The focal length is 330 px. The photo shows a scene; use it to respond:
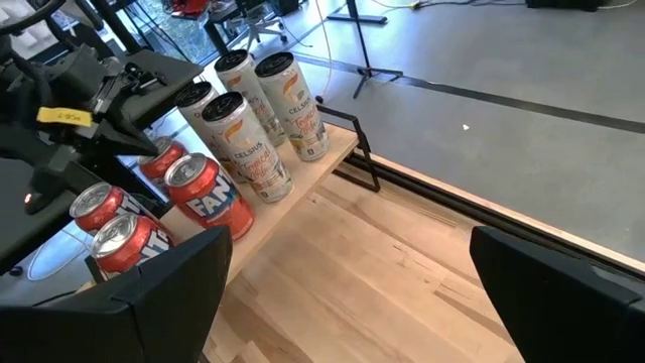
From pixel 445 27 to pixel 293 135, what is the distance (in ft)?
8.709

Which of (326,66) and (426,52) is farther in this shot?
(326,66)

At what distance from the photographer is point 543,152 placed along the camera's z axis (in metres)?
1.579

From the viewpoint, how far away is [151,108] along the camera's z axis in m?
0.883

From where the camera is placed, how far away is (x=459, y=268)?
0.479m

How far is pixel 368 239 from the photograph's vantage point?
0.559 m

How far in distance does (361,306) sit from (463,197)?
0.792 feet

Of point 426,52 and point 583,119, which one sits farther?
point 426,52

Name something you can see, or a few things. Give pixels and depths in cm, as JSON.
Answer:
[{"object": "shelf", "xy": [303, 187], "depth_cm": 48.0}]

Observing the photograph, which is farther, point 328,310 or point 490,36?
point 490,36

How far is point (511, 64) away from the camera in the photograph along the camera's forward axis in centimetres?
208.3

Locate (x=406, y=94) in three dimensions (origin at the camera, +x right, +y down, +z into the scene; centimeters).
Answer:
(53.2, -59.8, 221.9)

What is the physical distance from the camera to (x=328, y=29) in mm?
3326

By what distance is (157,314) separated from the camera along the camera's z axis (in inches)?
2.59

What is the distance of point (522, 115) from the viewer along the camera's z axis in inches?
69.76

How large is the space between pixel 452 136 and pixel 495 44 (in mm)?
956

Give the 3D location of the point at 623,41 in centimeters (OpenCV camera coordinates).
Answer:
(172.9, -82.4, 190.0)

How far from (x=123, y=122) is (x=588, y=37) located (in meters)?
2.612
